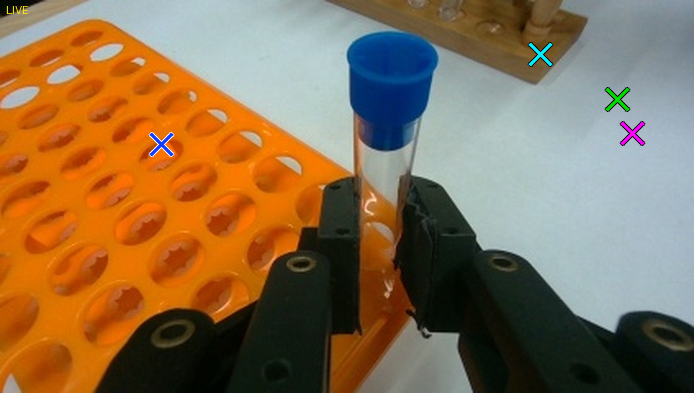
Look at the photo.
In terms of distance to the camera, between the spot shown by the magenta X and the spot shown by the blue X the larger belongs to the spot shown by the magenta X.
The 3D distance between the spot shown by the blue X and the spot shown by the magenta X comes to 24.2 cm.
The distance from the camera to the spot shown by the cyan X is 22.0 cm.
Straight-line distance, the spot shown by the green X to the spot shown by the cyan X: 5.3 cm.
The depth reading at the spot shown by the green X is 21.4 cm.
